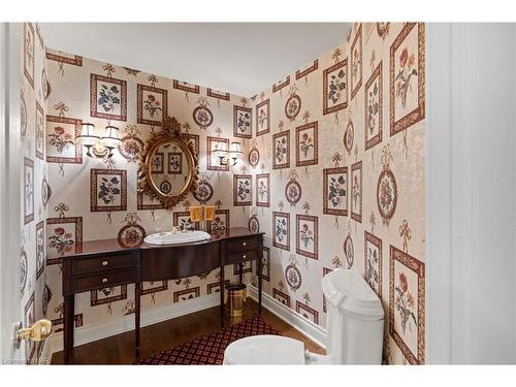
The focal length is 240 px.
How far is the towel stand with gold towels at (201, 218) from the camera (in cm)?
241.6
